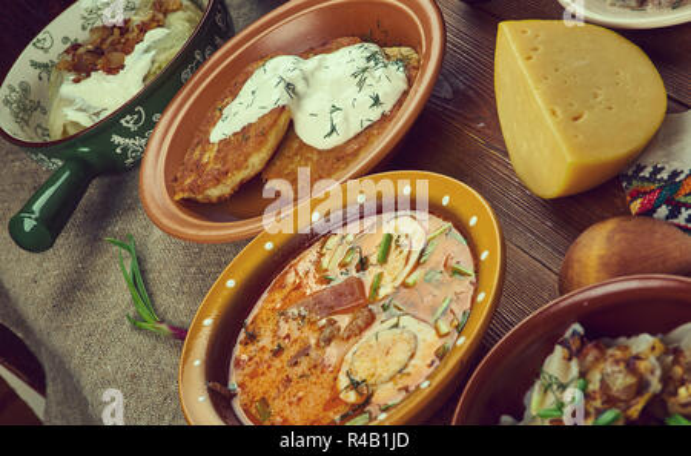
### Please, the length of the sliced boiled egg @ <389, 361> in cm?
about 5.6 cm

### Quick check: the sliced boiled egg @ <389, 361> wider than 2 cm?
yep

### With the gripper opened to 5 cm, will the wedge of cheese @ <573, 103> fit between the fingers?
nope

